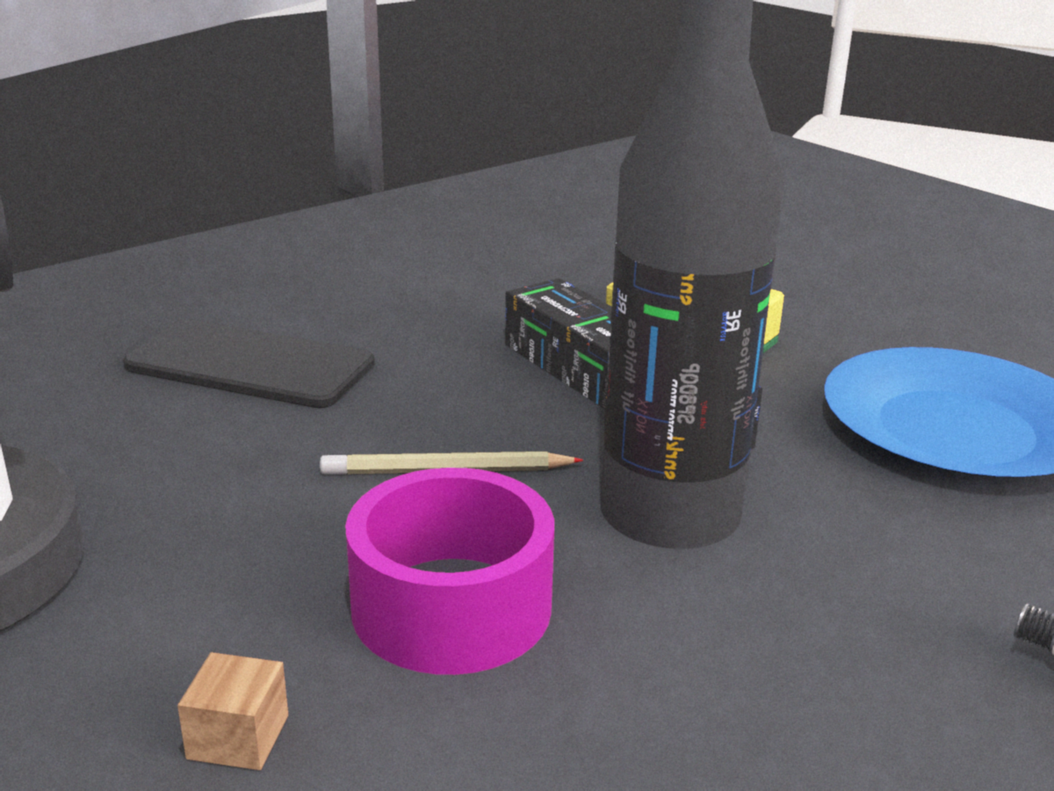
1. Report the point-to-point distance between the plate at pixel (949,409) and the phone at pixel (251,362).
Looks like 44.3 centimeters.
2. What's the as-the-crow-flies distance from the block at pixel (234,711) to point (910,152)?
It's about 160.4 centimeters.
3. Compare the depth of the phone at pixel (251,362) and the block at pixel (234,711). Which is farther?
The phone sits farther back.
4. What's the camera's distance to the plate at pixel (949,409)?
About 72.3 centimeters.
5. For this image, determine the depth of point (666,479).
Estimated at 57.4 centimeters.
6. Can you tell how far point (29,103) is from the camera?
374.6 centimeters from the camera.
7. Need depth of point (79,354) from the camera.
Depth: 77.4 centimeters.
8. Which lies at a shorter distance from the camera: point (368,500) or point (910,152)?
Point (368,500) is closest.
